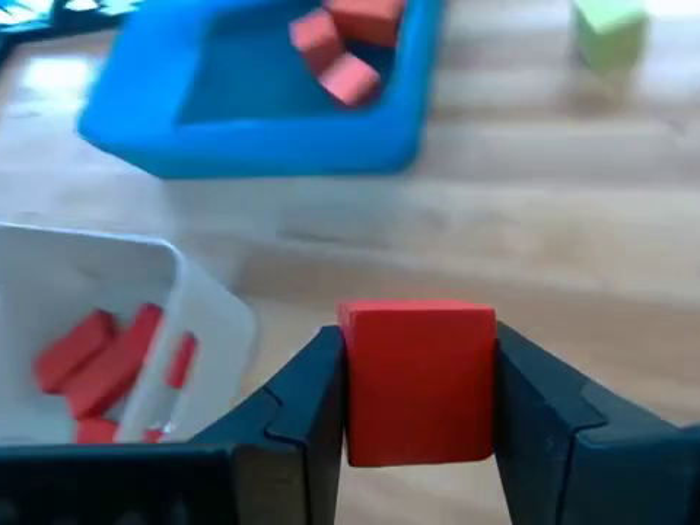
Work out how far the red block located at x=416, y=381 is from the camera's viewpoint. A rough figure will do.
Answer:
9 cm.
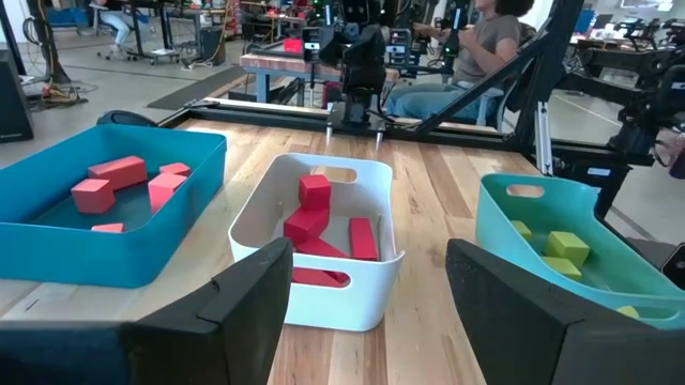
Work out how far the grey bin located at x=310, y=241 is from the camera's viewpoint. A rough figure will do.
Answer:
37 cm.
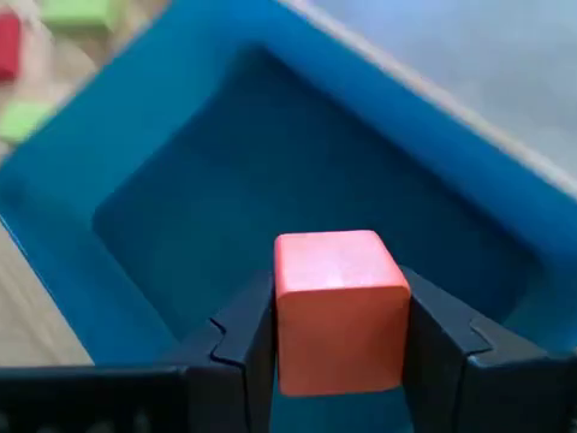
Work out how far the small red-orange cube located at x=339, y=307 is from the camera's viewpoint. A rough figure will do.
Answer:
8 cm.
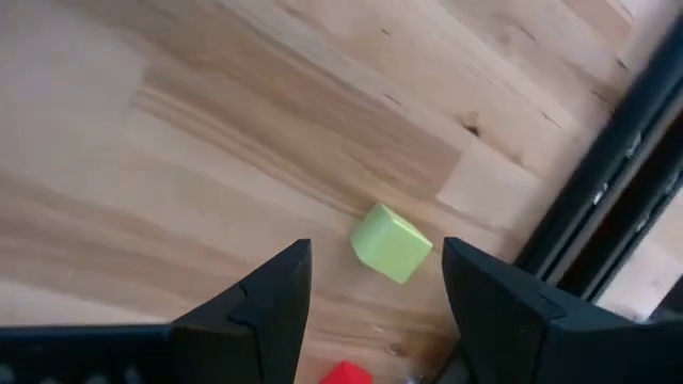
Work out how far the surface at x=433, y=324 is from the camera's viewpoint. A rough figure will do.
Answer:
26 cm.
